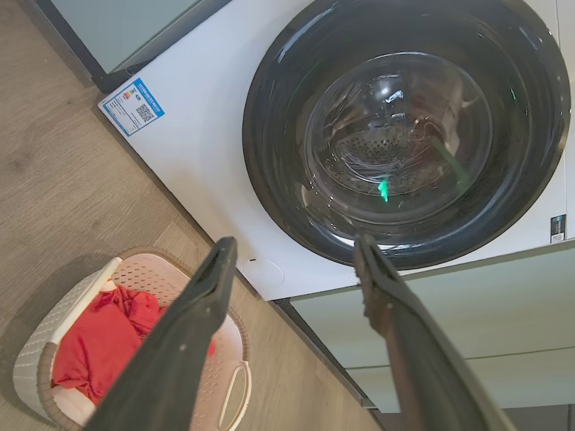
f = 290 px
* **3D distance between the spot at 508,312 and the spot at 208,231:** 741 millimeters
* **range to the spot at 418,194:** 516 millimeters
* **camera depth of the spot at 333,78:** 418 millimeters
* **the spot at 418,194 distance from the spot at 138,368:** 530 millimeters
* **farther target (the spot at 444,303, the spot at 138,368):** the spot at 444,303
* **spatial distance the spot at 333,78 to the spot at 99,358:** 507 millimeters
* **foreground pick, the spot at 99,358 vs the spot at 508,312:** the spot at 99,358
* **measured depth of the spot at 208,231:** 690 millimeters
